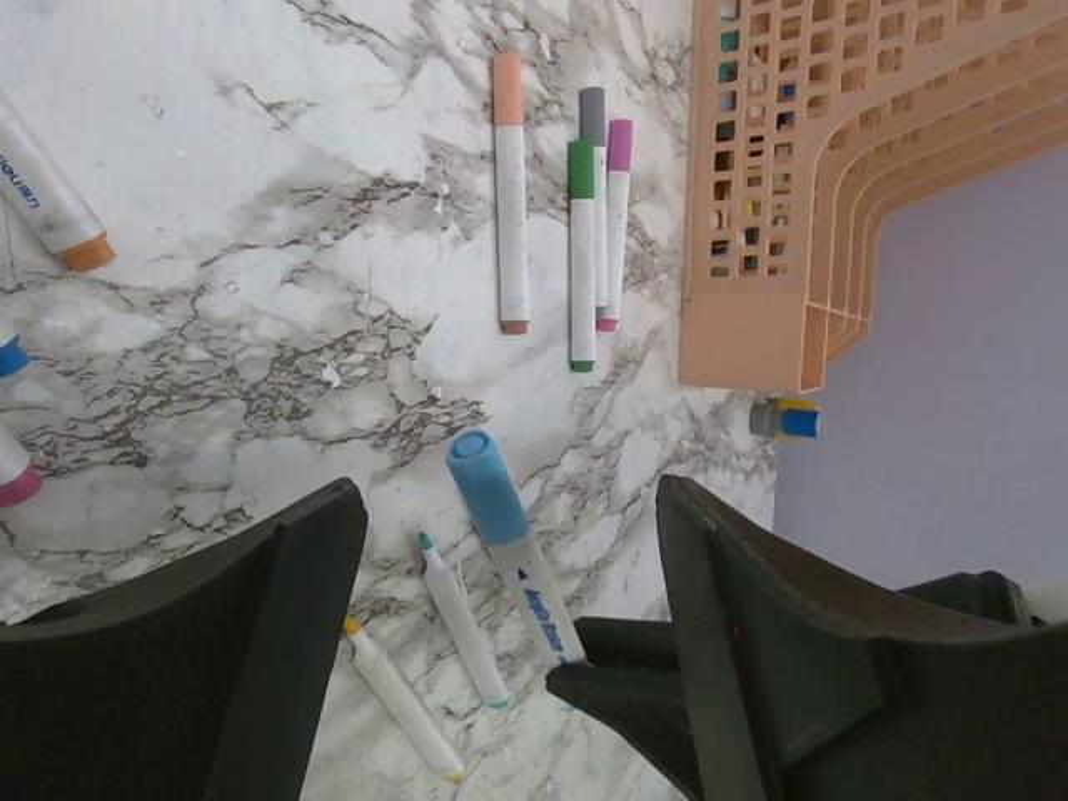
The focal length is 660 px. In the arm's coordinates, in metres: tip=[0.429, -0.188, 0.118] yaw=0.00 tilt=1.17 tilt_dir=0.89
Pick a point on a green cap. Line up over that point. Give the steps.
Green cap: pixel (579, 151)
Where the gripper would land: (482, 487)
Error right in the image ≈ 0.187 m
Error up in the image ≈ 0.138 m
Image right, in the arm's axes = (cos(yaw), sin(yaw)) = (cos(0.00), sin(0.00)) = (1.000, 0.000)
Image up, in the arm's axes = (-sin(yaw), cos(yaw)) = (0.000, 1.000)
Move = error right · image right + error up · image up = 0.187 · (1.000, 0.000) + 0.138 · (0.000, 1.000) = (0.187, 0.138) m
Target = tip + move = (0.429, -0.188) + (0.187, 0.138) = (0.616, -0.050) m
Distance to move = √(0.187² + 0.138²) = 0.232 m
Lined up to begin with (within 0.02 m)? 0.232 ≥ 0.02, so no
